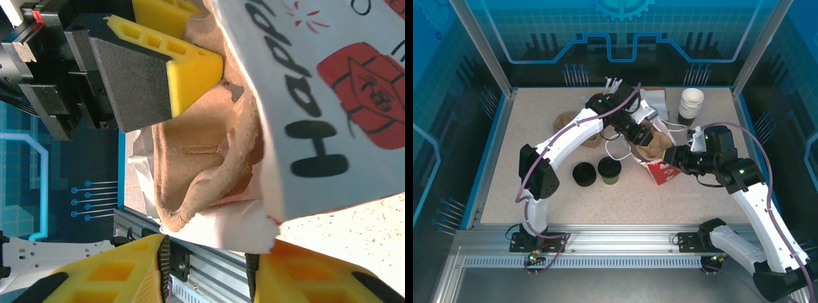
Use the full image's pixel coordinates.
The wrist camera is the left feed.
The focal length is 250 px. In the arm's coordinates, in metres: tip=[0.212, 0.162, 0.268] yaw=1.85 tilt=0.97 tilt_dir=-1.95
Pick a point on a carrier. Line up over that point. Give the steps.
Carrier: pixel (202, 158)
Going straight down, the gripper lands at: (389, 195)
Gap right in the image ≈ -0.042 m
Gap up in the image ≈ 0.035 m
Image right, in the arm's axes = (cos(yaw), sin(yaw)) = (cos(1.85), sin(1.85)) = (-0.276, 0.961)
Image up, in the arm's axes = (-sin(yaw), cos(yaw)) = (-0.961, -0.276)
Move = gap right × image right + gap up × image up = -0.042 × (-0.276, 0.961) + 0.035 × (-0.961, -0.276) = (-0.022, -0.050) m
Target = tip + move = (0.212, 0.162) + (-0.022, -0.050) = (0.190, 0.112) m
Distance to move = √((-0.022)² + (-0.050)²) = 0.055 m
Lined up to begin with (within 0.02 m)? 0.055 ≥ 0.02, so no
